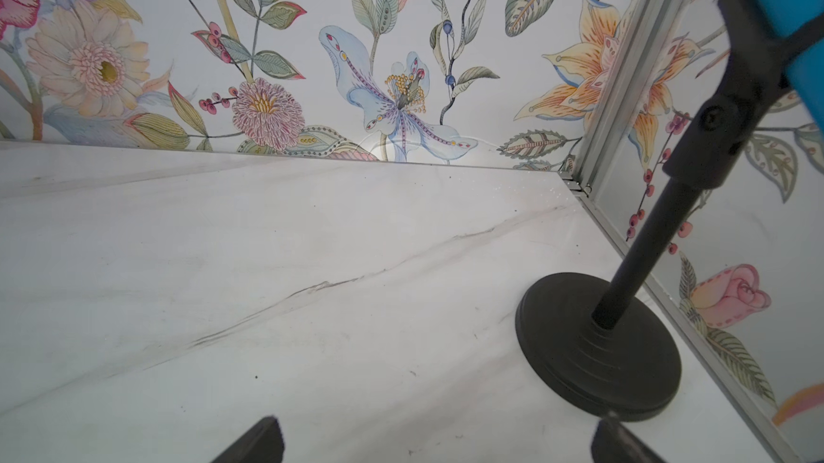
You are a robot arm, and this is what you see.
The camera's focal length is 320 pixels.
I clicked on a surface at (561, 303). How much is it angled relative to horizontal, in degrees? 9 degrees
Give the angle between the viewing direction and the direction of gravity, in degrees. 54 degrees
